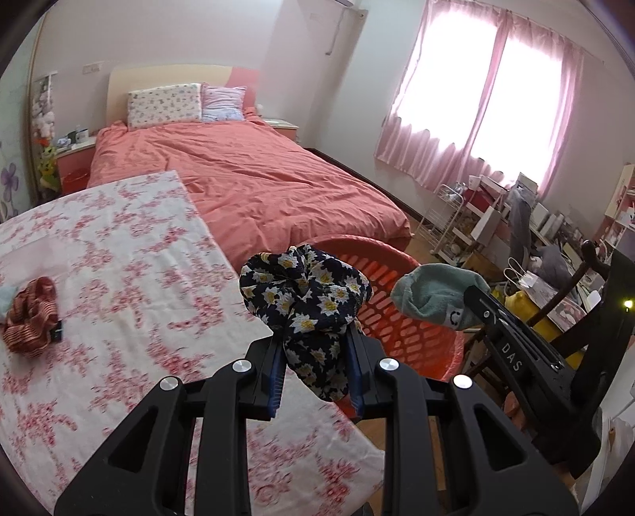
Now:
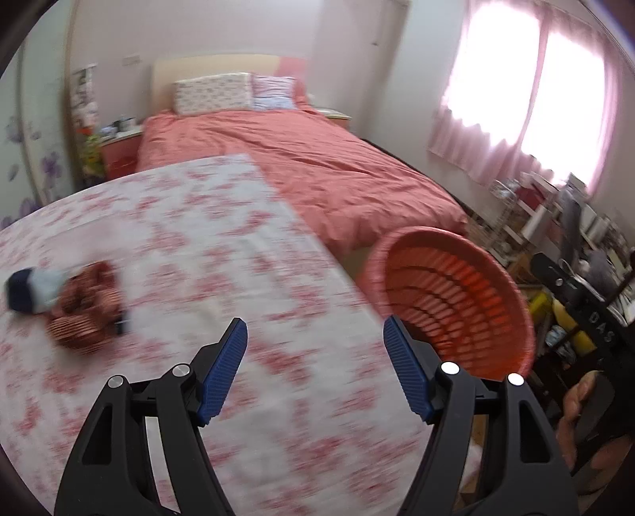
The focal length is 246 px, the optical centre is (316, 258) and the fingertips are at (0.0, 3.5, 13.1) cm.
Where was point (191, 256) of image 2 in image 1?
[114, 271]
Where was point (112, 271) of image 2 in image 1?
[53, 285]
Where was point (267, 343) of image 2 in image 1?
[167, 348]
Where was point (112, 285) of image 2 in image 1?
[51, 298]
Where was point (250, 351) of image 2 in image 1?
[154, 355]
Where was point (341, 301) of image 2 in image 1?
[239, 310]
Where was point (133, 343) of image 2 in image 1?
[67, 348]
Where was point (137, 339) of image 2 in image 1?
[69, 345]
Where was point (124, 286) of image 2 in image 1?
[61, 299]
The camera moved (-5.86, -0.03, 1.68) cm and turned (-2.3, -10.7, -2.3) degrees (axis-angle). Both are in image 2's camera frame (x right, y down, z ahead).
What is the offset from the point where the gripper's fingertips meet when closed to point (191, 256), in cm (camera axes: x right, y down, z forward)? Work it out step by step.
Match in image 1: (114, 271)
Lens distortion: too large to triangulate
Depth: about 23.3 cm
Right of the camera: about -13.1 cm
Down from the camera: about -0.2 cm
Offset = (right, down, depth) - fingertips = (-13.1, -0.2, 23.3) - (0.0, 3.5, 13.1) = (-13.1, -3.7, 10.2) cm
Would closing now pinch that exact spot? no
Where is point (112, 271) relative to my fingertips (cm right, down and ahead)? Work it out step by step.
Match in image 1: (53, 285)
Lens distortion: too large to triangulate
Depth: about 17.1 cm
Right of the camera: about -19.2 cm
Down from the camera: about 1.2 cm
Offset = (right, down, depth) - fingertips = (-19.2, 1.2, 17.1) - (0.0, 3.5, 13.1) = (-19.2, -2.3, 4.0) cm
Would closing now pinch that exact spot? no
